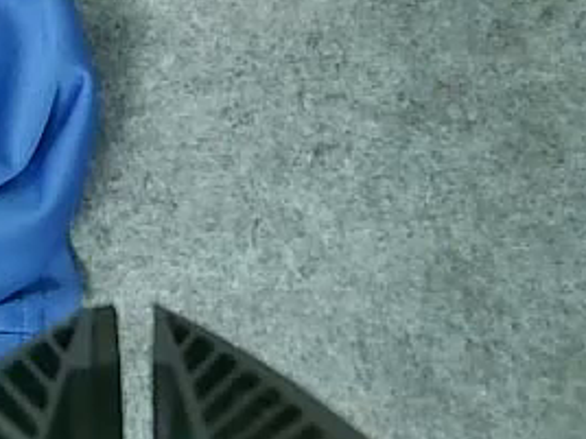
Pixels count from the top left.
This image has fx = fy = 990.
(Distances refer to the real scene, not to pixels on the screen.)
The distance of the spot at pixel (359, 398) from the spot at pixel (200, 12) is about 12.7 centimeters.
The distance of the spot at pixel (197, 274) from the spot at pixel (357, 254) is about 4.8 centimeters.
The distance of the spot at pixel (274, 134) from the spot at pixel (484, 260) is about 7.2 centimeters.
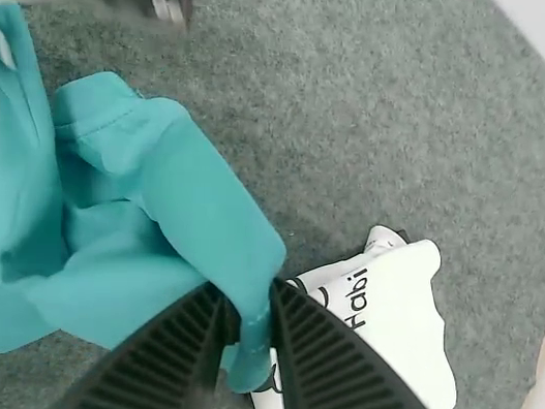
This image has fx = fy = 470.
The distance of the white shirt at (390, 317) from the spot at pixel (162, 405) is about 27.9 centimeters.
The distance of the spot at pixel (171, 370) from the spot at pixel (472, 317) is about 39.8 centimeters.
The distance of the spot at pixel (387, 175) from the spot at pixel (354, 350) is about 30.3 centimeters.
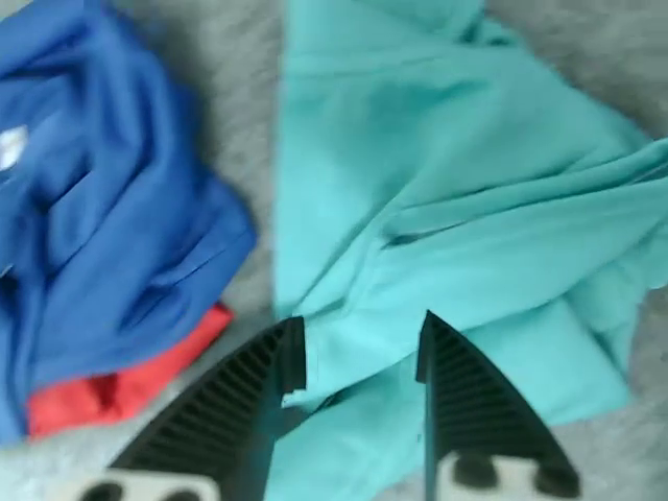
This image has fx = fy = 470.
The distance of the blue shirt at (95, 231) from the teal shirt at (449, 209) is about 13.8 centimeters.
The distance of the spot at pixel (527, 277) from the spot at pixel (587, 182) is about 4.2 centimeters.
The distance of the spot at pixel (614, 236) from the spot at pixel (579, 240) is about 1.2 centimeters.
